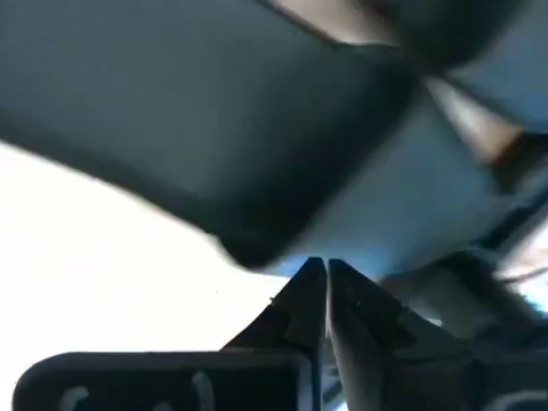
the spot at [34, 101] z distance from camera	11 cm
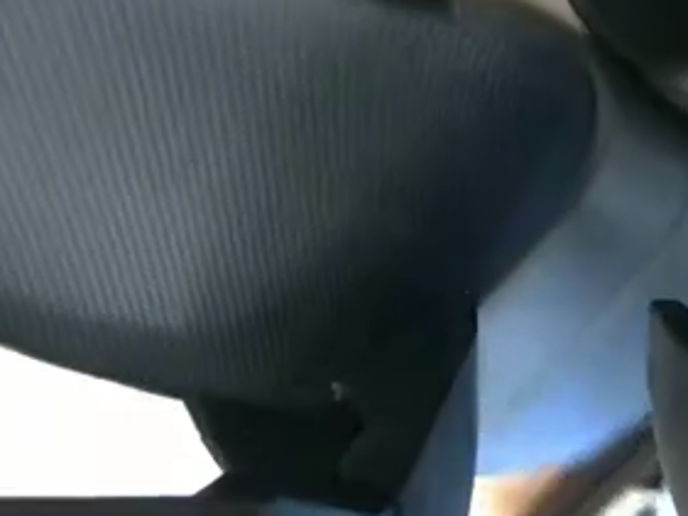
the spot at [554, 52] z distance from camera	12 cm
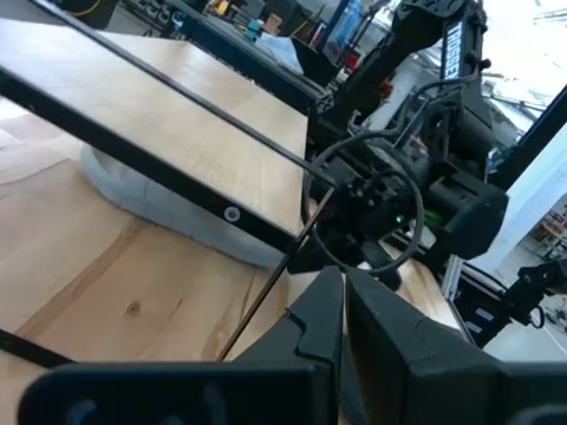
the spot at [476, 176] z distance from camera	37 cm
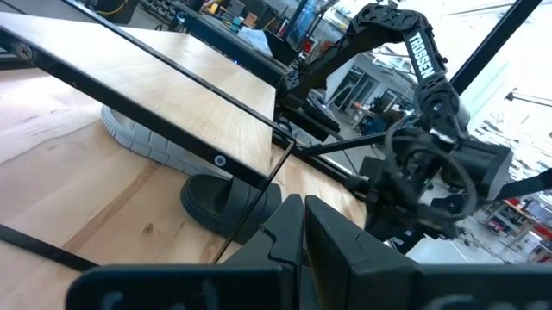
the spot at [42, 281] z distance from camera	17 cm
